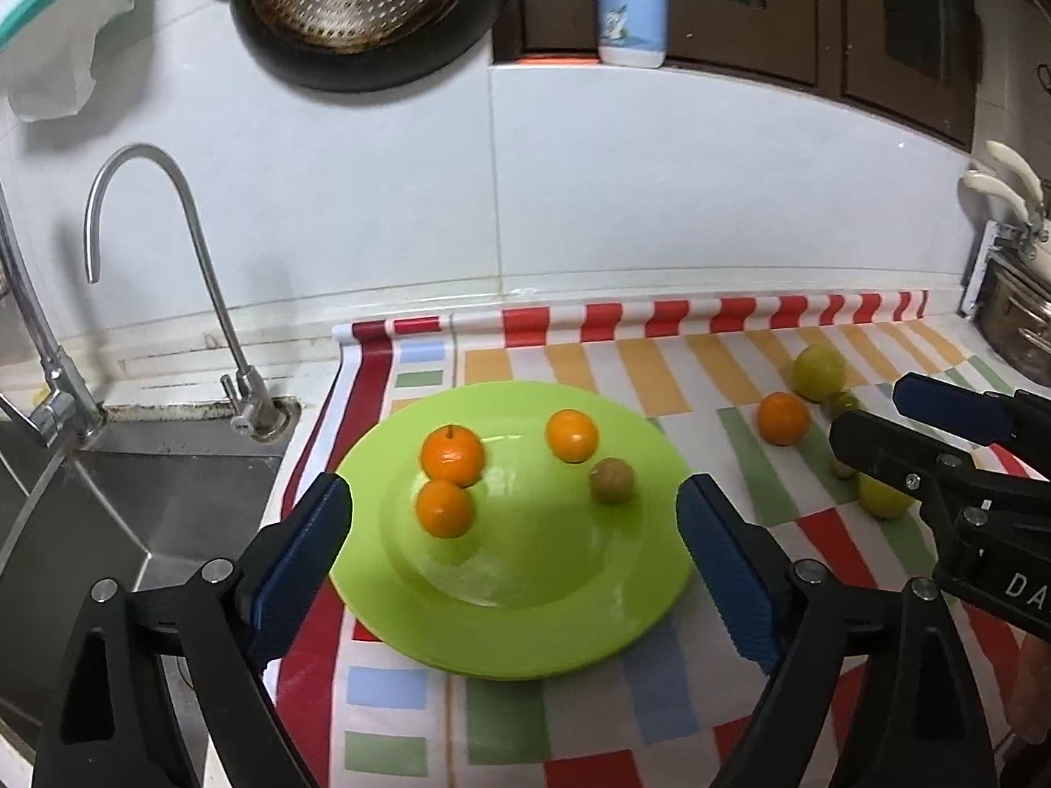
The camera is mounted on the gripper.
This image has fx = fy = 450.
[INFO] greater camera distance (the lime green plate, the small brownish-green fruit near (611, 480)): the small brownish-green fruit
[INFO] width across the small brownish-green fruit near (611, 480): 27mm
[INFO] camera-to-large yellow-green fruit near (819, 370) distance: 313mm
